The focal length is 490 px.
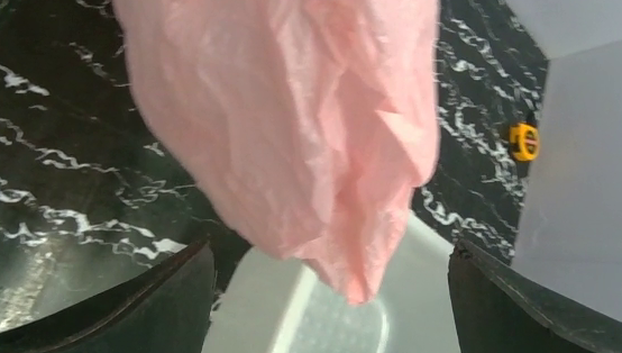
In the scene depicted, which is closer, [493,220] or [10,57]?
[10,57]

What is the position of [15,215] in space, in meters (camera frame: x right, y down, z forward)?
(-0.205, 0.027, 0.347)

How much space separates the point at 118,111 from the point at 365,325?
338 mm

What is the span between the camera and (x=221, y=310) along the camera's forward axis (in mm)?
416

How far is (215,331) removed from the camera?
0.404 m

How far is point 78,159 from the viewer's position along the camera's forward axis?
1.229ft

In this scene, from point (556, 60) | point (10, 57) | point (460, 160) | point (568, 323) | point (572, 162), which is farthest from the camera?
point (556, 60)

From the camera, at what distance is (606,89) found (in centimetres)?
77.1

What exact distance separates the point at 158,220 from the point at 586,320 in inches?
14.55

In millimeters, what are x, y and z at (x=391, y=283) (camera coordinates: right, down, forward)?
(87, 116, 519)

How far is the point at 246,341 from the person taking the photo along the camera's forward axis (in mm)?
336

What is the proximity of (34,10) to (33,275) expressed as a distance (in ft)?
0.628

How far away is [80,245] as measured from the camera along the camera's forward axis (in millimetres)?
371

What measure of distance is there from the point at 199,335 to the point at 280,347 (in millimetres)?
175

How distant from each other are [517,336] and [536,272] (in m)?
0.700

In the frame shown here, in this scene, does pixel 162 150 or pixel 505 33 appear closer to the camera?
pixel 162 150

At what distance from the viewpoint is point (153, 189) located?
16.08 inches

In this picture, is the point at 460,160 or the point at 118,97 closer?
the point at 118,97

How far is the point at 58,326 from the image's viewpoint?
0.274 ft

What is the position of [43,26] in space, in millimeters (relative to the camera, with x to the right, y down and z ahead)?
(-196, -110, 368)

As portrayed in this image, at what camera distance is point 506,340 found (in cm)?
9.6

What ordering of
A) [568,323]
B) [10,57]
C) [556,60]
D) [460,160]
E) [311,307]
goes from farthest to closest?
[556,60], [460,160], [311,307], [10,57], [568,323]

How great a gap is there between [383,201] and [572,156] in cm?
70.7
